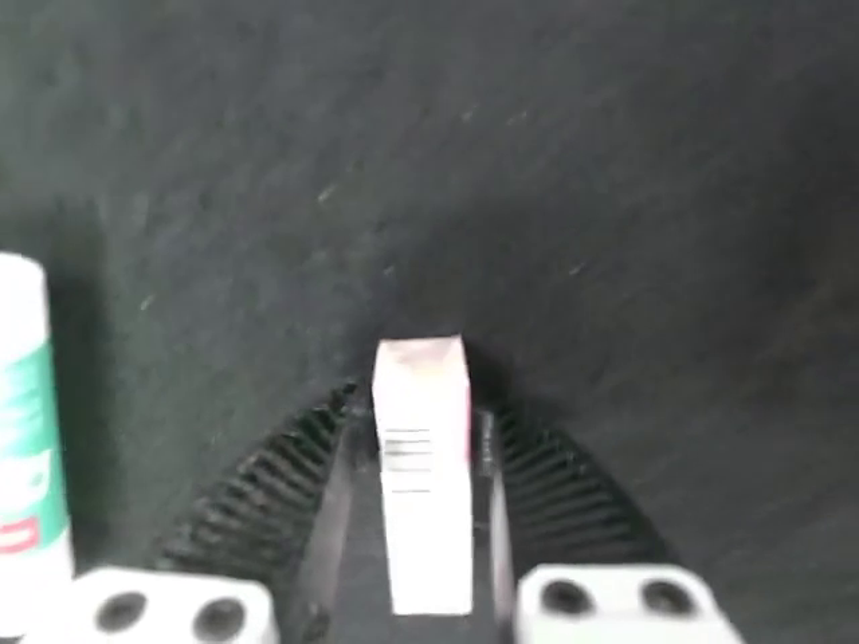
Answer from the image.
I'm curious how wide the small white eraser at (420, 471) is. [inches] Just the number.
0.7
distance from camera to the glue stick at (28, 430)? [inches] Just the number.
4.6
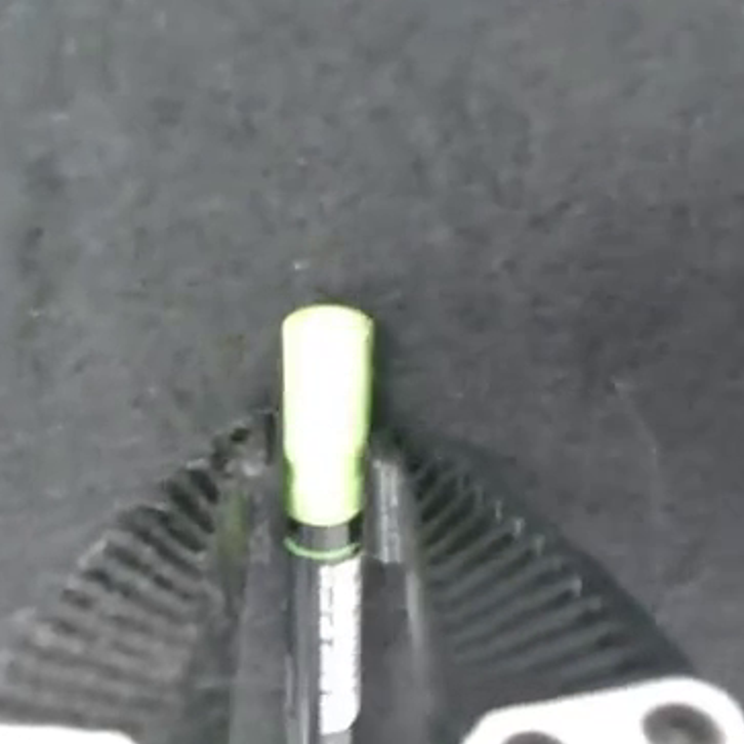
I'm curious how wide the green cap at (326, 408) is. [inches] Just the number.
0.4
distance from camera to the green cap at (326, 408)? [inches] Just the number.
4.4
